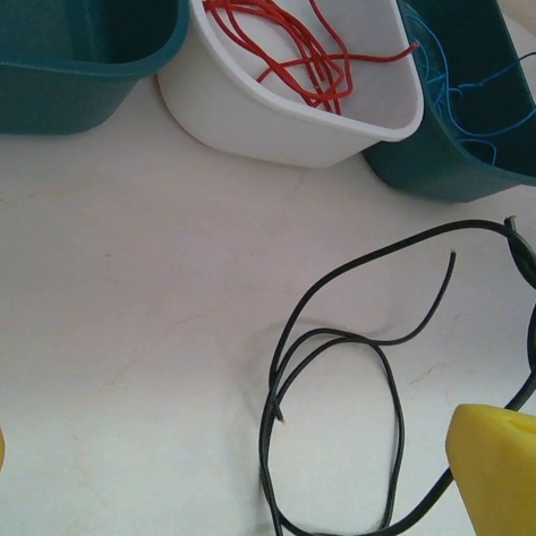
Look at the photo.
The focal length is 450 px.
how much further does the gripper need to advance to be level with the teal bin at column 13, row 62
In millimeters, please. 83 mm
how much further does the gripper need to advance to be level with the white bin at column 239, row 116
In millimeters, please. 158 mm
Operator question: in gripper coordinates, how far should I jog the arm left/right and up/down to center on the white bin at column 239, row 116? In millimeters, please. right by 9 mm, up by 43 mm
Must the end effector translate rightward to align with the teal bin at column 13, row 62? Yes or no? no
